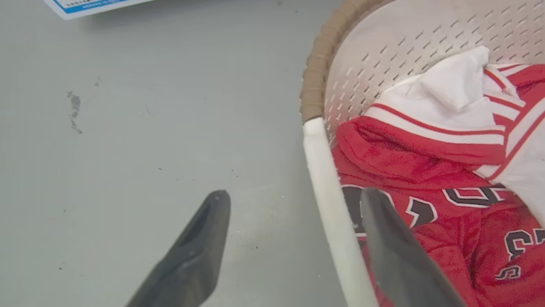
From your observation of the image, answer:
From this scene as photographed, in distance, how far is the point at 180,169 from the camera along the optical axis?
0.32 meters

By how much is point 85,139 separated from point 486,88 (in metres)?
0.36

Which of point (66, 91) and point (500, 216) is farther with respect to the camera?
point (66, 91)

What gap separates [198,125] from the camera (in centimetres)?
32.9

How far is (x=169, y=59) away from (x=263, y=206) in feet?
0.57

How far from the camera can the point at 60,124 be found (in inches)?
13.48

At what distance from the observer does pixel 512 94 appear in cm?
24.9

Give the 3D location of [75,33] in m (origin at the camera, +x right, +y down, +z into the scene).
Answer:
(-0.200, -0.123, 0.364)

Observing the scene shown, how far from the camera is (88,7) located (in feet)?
1.02

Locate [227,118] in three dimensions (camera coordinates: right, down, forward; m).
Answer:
(-0.042, -0.033, 0.328)

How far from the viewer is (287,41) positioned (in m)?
0.34

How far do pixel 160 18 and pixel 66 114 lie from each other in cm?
13.3

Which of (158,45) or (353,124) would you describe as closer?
(353,124)

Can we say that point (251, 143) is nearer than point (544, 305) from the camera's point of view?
No

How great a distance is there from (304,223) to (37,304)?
0.25 m

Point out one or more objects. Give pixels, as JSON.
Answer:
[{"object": "white handle", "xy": [347, 270]}]

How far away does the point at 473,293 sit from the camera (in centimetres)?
22.6

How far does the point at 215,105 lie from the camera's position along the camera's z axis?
332 millimetres
